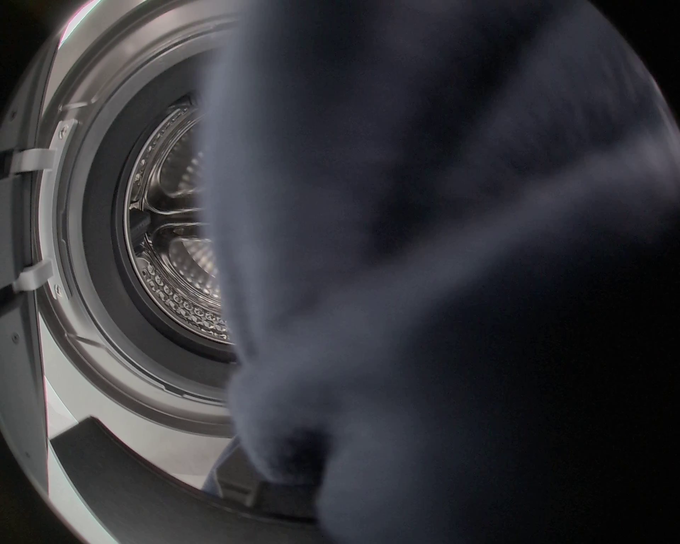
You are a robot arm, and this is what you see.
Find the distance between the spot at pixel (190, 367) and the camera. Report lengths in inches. 5.2
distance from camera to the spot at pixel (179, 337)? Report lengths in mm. 146
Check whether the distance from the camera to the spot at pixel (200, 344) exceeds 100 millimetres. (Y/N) Y
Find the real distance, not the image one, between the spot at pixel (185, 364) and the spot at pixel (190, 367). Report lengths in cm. 0.6
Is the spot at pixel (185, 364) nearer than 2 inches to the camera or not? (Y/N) N
